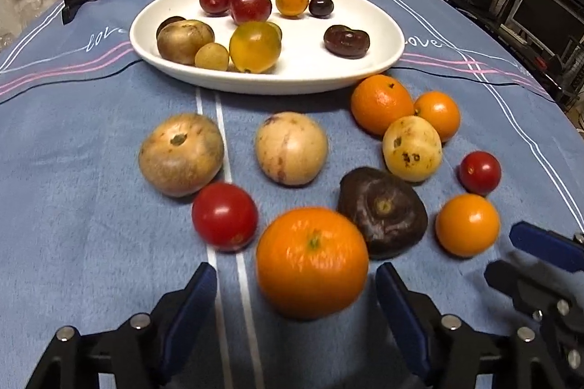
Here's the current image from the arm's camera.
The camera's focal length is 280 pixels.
Query: Scanning this photo from top to bottom, which of the small orange fruit near column 311, row 258 or the yellow-brown round fruit near column 182, row 155 do you reach last?
Result: the small orange fruit
Query: In which direction, leftward or rightward from the camera, would a sideways sweep of the yellow-brown round fruit near column 182, row 155 bring it into contact with the small orange fruit near column 311, row 258?
Result: rightward
Query: Turn this picture upside down. Is the small orange fruit near column 311, row 258 then on the right or left of the yellow-brown round fruit near column 182, row 155?
Result: left
